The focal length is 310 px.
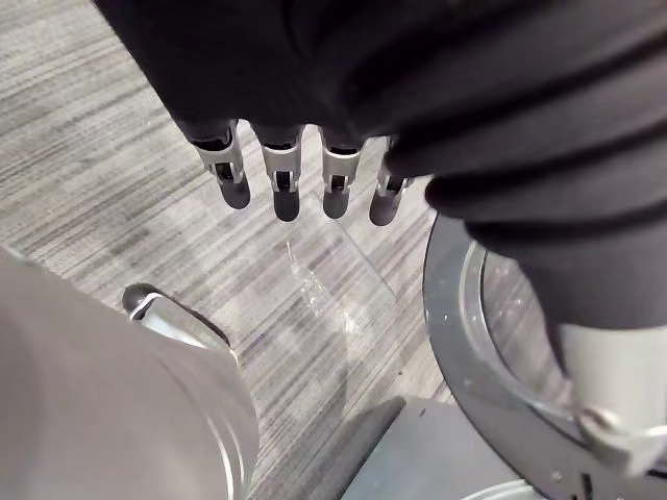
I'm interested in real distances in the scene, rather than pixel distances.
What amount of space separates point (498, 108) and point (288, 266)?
1.929 ft

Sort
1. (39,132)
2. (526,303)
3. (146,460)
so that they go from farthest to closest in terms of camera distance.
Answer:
(39,132), (526,303), (146,460)

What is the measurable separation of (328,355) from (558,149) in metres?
0.62

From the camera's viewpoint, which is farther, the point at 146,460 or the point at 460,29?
the point at 146,460

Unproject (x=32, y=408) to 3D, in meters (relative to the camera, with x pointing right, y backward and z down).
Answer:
(-0.095, -0.095, 0.045)

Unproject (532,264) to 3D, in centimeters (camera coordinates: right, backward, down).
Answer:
(5.2, -8.7, 0.1)

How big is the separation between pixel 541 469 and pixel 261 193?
1.960 ft

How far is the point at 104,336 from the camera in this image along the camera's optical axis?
13.5 centimetres

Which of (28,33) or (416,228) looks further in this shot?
(416,228)

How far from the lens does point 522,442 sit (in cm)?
34.7

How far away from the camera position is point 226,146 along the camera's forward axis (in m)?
0.12

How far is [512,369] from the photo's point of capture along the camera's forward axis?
34.6cm

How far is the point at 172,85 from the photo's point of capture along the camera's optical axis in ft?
0.23

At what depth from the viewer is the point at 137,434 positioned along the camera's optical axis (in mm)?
124

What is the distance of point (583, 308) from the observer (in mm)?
89

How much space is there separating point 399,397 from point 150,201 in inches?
24.39

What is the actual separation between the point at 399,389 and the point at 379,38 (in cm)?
73.2

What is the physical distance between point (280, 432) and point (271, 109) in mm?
616

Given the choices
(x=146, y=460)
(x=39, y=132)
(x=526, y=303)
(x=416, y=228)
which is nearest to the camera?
(x=146, y=460)

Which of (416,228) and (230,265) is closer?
(230,265)

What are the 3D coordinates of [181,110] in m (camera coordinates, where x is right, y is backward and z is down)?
(-0.040, -0.078, -0.037)

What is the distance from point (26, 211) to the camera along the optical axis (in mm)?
462

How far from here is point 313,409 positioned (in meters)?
0.60
